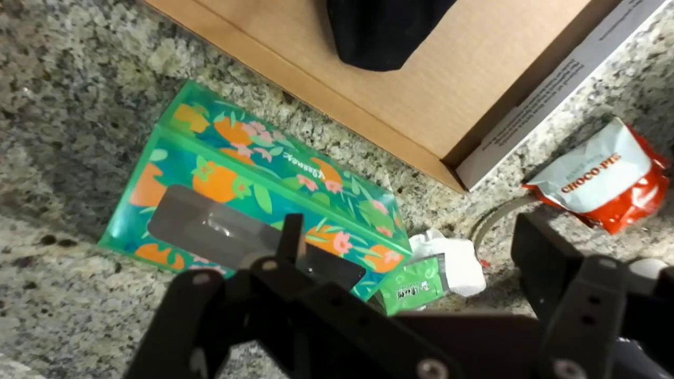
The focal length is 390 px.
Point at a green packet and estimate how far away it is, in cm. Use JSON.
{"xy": [415, 286], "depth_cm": 43.3}
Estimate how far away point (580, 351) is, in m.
0.07
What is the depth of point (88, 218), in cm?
31.9
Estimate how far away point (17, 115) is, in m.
0.33
